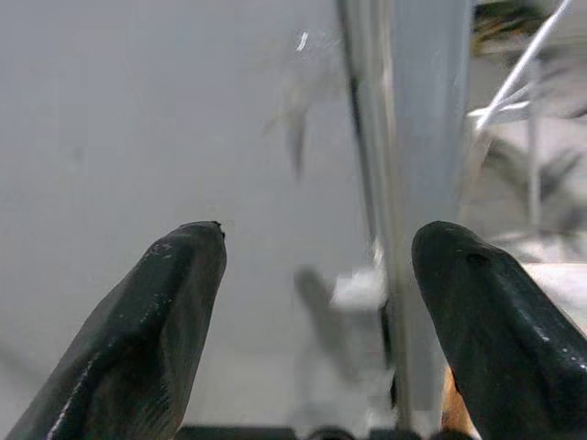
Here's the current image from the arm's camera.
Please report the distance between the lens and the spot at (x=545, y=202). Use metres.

Around 0.980 m

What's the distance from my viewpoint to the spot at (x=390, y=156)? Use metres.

Around 0.147 m

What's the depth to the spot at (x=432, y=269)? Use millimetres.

Around 90 mm

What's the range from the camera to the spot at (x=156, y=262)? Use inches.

Around 2.8 in

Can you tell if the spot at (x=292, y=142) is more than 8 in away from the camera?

No

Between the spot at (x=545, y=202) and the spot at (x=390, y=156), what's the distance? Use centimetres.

Around 103.8 cm

